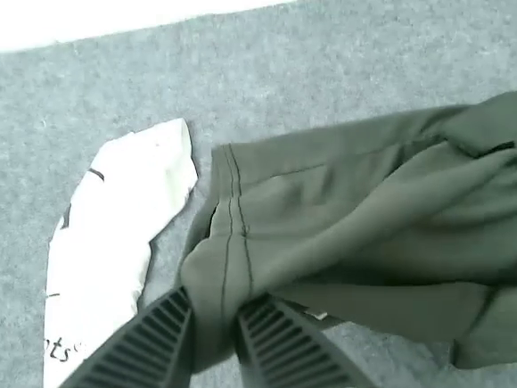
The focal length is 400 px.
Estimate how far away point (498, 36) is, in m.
0.38
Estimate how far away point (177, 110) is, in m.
0.41
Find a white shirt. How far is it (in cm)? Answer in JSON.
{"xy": [118, 240], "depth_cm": 34.1}
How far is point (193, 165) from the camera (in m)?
0.37
